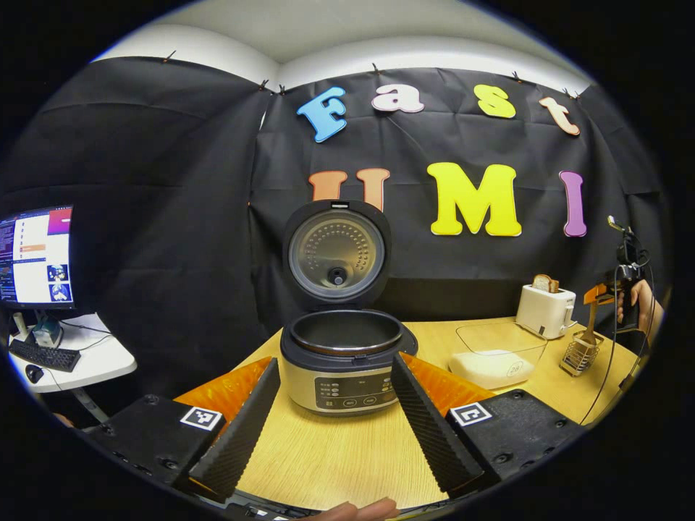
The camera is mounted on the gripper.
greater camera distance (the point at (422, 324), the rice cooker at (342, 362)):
point at (422, 324)
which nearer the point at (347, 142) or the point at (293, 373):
point at (293, 373)
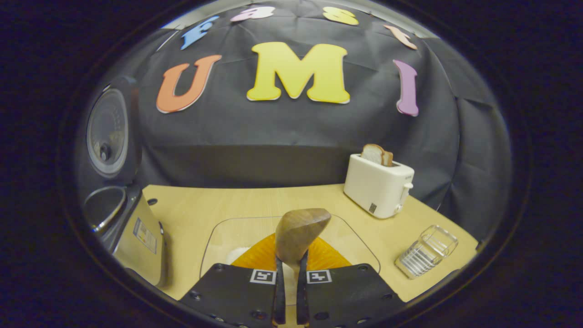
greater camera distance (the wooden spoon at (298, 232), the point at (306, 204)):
point at (306, 204)
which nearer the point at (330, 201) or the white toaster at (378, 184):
white toaster at (378, 184)
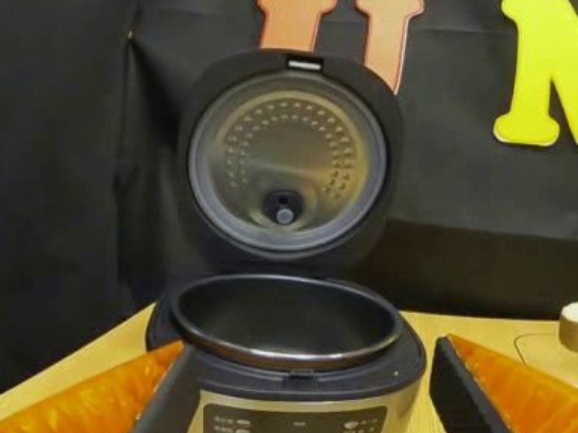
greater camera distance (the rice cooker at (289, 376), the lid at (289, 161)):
lid
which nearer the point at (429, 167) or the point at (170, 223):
point at (429, 167)
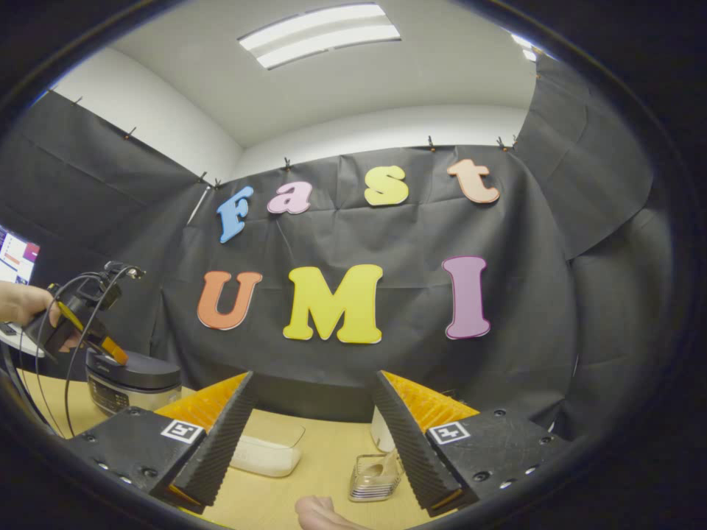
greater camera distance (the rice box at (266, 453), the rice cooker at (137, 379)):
rice box
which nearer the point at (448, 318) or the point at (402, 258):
point at (448, 318)
